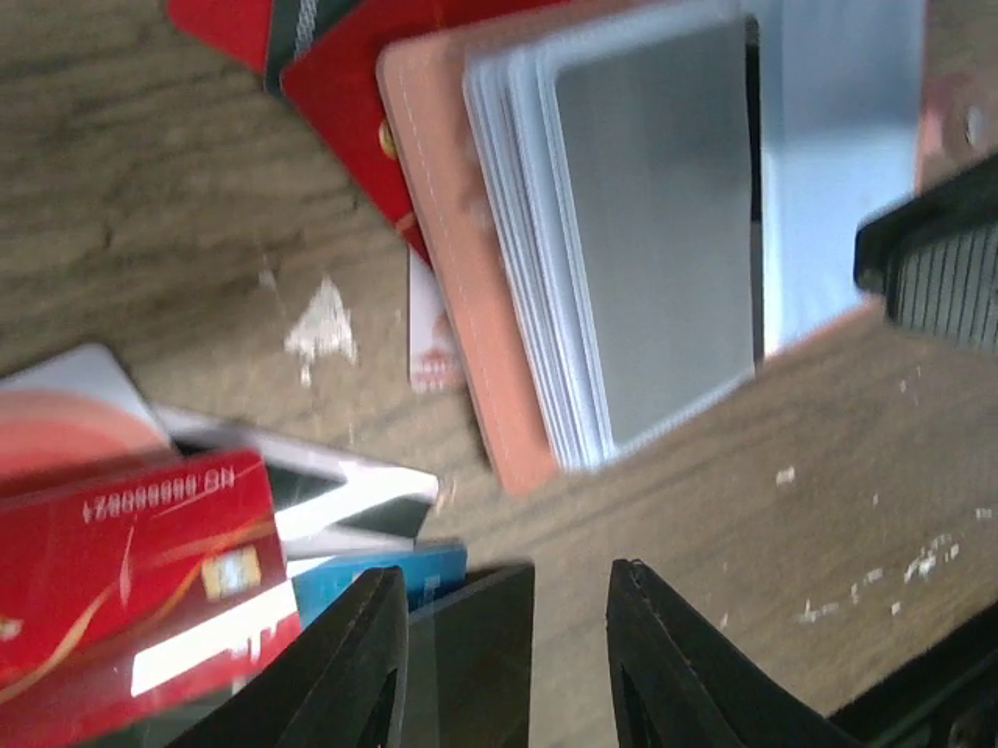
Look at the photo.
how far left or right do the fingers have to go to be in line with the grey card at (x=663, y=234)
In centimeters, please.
3.4 cm right

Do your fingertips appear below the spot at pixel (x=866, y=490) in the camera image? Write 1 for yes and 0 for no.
1

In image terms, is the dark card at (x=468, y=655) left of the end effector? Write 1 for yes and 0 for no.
1

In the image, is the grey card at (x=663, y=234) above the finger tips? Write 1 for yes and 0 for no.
1

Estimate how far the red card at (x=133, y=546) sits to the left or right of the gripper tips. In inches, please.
2.9 in left

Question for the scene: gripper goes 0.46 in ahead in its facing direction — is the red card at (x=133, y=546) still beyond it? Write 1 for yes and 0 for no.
1

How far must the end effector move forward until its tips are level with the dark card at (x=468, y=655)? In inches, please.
2.1 in

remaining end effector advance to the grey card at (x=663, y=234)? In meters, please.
0.064 m

